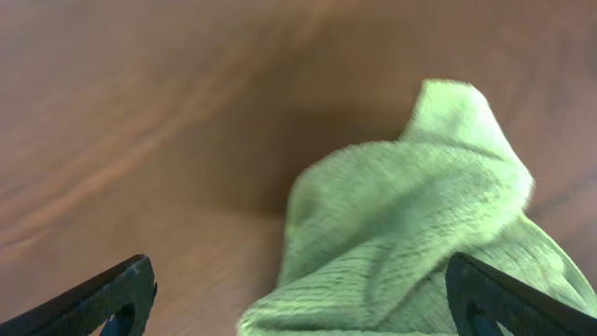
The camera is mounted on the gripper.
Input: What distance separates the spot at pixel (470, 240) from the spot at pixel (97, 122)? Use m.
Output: 0.296
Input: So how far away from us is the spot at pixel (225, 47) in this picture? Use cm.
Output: 27.1
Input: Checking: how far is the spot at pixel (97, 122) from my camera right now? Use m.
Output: 0.264
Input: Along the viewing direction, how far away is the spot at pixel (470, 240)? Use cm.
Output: 15.3
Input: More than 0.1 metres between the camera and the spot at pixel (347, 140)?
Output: yep
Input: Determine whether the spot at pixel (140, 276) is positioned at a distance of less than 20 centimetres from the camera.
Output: yep
